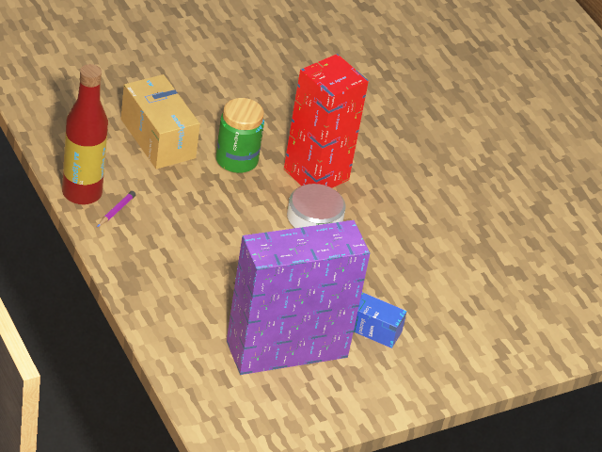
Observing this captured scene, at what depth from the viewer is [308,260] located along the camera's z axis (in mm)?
2629

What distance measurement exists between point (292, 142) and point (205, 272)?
266 millimetres

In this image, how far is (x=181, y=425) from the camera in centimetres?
266.9

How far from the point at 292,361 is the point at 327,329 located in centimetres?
7.1

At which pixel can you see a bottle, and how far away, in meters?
(86, 141), 2.866 meters

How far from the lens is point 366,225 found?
2998mm

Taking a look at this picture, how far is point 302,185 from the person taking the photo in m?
2.992

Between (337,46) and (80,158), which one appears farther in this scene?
(337,46)

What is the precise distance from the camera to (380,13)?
3.382 metres

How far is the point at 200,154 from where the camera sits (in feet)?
10.054

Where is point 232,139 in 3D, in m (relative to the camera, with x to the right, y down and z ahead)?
(-0.102, -0.129, 2.994)

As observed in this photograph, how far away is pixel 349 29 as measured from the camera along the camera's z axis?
333.9 cm

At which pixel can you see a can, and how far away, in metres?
(315, 205), 2.963 metres

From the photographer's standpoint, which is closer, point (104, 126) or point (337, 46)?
point (104, 126)

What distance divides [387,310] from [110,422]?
2.679ft

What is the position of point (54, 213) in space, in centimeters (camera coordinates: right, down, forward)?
(-36.4, -1.9, 294.3)

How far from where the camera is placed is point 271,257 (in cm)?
262.4

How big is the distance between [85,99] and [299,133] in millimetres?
346

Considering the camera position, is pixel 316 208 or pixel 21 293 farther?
pixel 21 293
